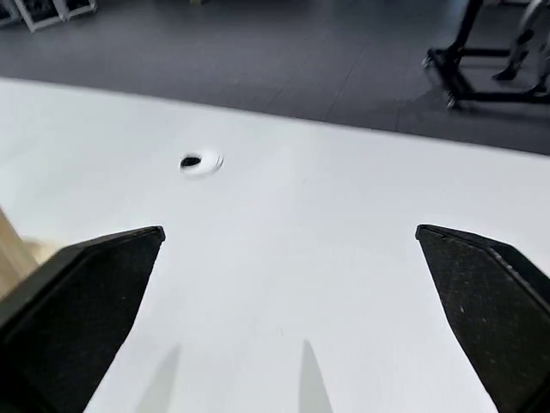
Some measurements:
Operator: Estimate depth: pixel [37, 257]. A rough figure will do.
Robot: About 26 cm.
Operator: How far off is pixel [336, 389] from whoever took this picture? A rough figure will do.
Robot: About 17 cm.
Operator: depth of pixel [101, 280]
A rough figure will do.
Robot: About 7 cm.
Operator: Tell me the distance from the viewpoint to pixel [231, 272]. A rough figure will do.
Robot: About 23 cm.
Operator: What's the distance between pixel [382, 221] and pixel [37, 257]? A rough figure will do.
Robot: About 35 cm.
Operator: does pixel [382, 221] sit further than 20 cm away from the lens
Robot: Yes.
